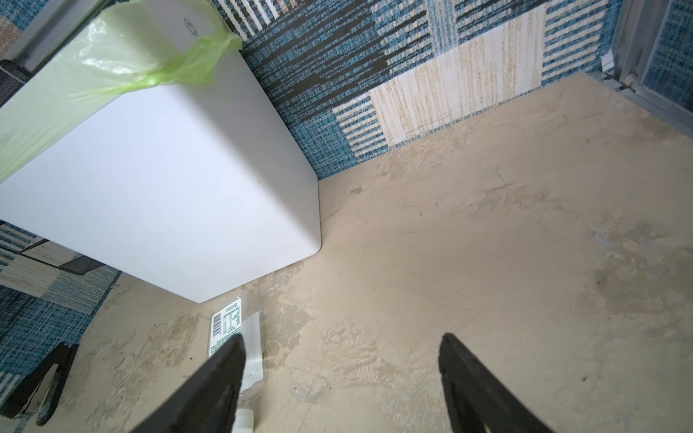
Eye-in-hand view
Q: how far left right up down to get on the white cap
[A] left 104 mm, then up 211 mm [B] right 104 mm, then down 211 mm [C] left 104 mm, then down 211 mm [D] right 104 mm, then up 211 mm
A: C
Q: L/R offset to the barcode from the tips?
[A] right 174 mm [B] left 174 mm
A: B
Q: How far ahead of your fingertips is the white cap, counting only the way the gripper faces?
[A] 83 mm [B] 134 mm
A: A
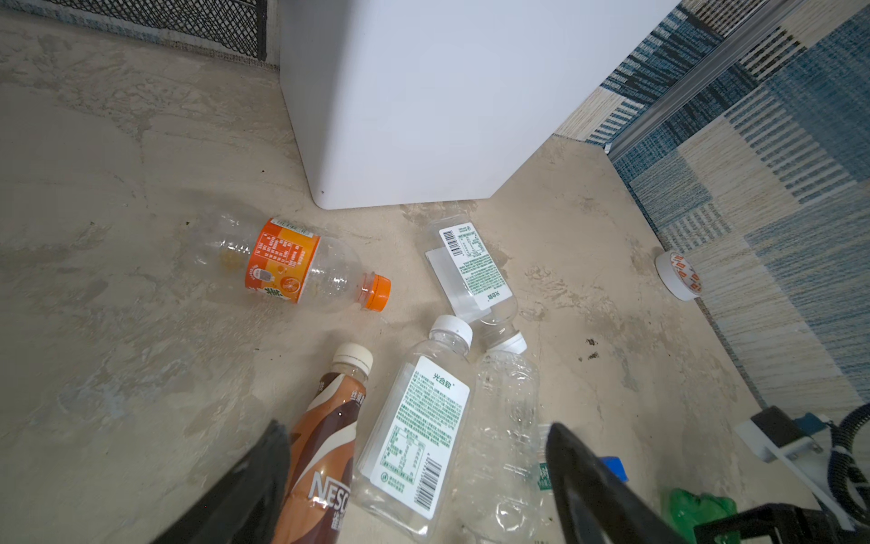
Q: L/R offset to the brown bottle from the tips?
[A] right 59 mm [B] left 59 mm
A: B
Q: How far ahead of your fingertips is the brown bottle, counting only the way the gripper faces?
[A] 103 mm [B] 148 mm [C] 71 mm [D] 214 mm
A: C
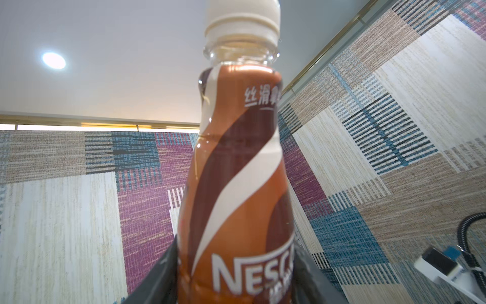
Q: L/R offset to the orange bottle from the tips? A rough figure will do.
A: right 5 mm
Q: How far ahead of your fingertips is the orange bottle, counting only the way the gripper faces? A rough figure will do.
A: 5 mm
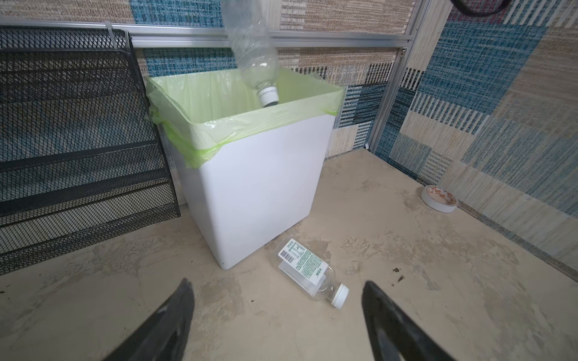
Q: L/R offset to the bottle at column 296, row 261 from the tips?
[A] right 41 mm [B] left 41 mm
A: A
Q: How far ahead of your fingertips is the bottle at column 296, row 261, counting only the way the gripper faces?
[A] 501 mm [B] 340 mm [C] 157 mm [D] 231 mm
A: D
